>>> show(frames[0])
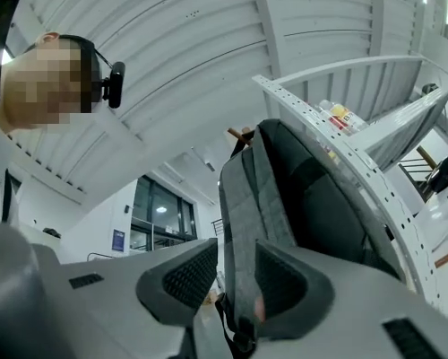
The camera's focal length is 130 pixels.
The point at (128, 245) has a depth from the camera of 268 centimeters.
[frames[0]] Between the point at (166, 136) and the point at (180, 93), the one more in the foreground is the point at (180, 93).
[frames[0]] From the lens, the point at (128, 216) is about 294 centimeters away.
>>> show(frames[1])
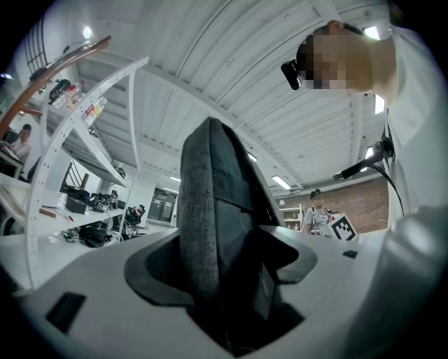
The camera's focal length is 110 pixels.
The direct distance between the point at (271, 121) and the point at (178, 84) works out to 157 centimeters.
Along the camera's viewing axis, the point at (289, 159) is 248 centimeters out.
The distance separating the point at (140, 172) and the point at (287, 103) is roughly 591 centimeters.
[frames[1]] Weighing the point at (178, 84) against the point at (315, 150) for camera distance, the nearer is the point at (178, 84).
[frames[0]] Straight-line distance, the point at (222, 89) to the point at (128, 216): 337 centimeters.
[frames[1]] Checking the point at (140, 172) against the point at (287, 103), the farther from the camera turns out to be the point at (140, 172).
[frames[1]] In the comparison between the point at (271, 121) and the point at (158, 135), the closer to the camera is the point at (271, 121).
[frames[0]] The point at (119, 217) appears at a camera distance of 271 centimeters.
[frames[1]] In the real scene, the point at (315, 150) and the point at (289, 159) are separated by 70 centimeters, point to point.
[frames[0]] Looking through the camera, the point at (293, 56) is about 104 centimeters away.
